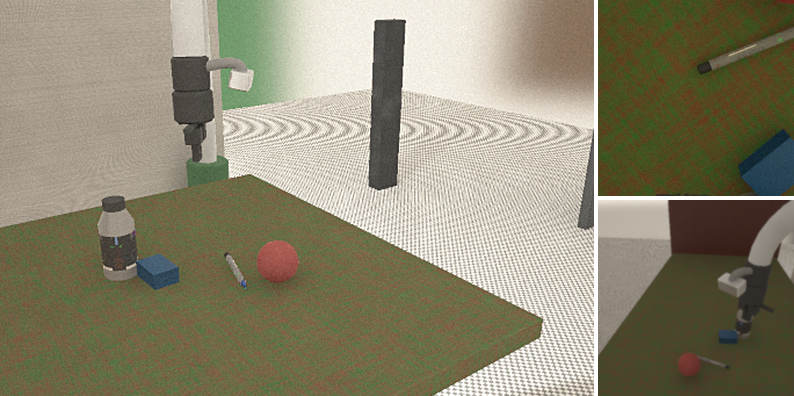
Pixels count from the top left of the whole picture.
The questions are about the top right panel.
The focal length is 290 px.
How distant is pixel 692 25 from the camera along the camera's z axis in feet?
0.795

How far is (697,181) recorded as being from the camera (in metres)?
0.273

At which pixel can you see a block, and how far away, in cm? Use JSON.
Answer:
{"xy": [775, 166], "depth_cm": 24.4}

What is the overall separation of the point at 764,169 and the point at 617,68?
0.503 feet

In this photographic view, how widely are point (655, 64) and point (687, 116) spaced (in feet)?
0.175

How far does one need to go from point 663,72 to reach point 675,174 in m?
0.097

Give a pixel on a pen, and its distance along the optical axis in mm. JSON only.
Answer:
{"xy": [755, 47], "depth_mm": 237}

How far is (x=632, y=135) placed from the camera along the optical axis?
0.264m

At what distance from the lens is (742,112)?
0.845 feet

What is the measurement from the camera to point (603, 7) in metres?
0.240

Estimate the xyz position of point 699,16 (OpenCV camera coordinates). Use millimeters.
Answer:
(3, -69, 240)

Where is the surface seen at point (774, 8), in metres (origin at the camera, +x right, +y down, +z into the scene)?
(0.065, -0.075, 0.238)

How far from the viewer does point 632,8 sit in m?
0.240

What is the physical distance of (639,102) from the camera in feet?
0.844

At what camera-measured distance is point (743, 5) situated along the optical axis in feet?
0.781

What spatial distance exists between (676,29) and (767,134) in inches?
4.88
